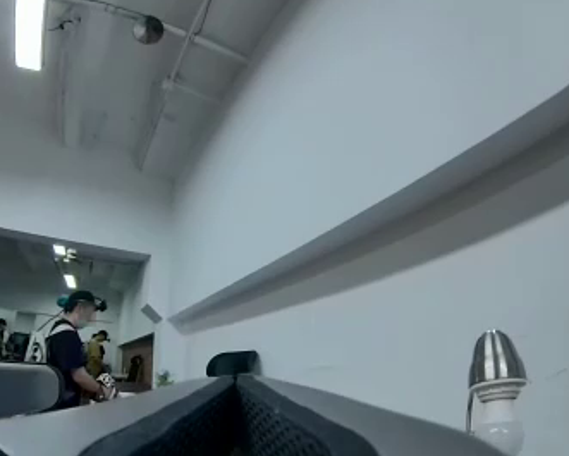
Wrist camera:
The z-distance from the camera to the spot at pixel (x=124, y=221) is 2.36 m.
Of the spot at pixel (x=91, y=81) and the spot at pixel (x=423, y=322), the one farther from the camera is the spot at pixel (x=91, y=81).
The depth of the spot at pixel (x=227, y=346) is 1.47 m.
Ranking the spot at pixel (x=258, y=341) and the spot at pixel (x=102, y=104) by depth, the farther comes out as the spot at pixel (x=102, y=104).
The distance from the camera to the spot at pixel (x=165, y=334) is 2.10 m.
